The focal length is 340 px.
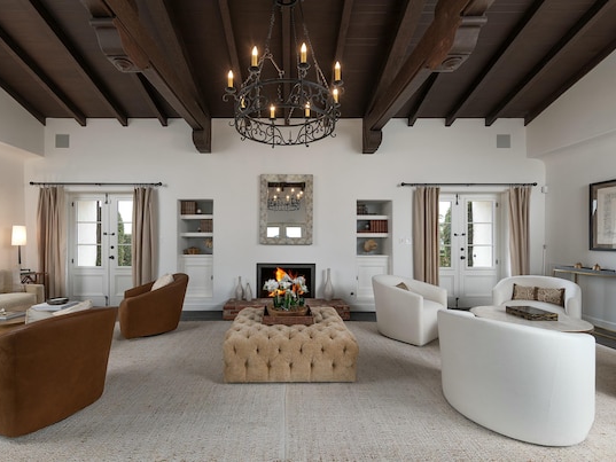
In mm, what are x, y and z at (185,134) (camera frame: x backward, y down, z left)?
(-6296, -1804, 2310)

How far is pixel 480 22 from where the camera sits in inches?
118

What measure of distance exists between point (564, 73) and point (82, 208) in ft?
28.1

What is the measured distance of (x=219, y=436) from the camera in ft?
7.66

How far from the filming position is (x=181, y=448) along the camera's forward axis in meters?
2.18

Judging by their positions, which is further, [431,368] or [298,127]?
[298,127]

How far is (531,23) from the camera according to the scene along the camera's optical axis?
441cm

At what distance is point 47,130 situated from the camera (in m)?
6.14

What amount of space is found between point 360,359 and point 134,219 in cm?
462

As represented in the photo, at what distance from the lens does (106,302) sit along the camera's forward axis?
6.40 metres

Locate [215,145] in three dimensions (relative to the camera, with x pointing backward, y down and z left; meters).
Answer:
(-6.32, -1.61, 1.75)

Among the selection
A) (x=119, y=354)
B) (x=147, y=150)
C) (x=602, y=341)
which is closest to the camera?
(x=119, y=354)

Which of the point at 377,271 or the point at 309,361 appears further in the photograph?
the point at 377,271

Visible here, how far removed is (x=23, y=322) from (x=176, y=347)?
1.59 metres

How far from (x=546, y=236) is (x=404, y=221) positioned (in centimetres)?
262

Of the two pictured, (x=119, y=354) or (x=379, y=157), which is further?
(x=379, y=157)

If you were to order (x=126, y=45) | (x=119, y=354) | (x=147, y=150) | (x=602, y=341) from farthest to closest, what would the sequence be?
(x=147, y=150), (x=602, y=341), (x=119, y=354), (x=126, y=45)

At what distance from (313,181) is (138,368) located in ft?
13.8

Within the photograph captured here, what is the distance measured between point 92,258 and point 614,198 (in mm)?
8749

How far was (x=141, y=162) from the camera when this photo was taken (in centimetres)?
624

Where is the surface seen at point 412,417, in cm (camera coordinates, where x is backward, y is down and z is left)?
(-266, 141, -78)

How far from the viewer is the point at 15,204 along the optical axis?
19.4 feet

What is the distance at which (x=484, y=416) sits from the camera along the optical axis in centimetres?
251
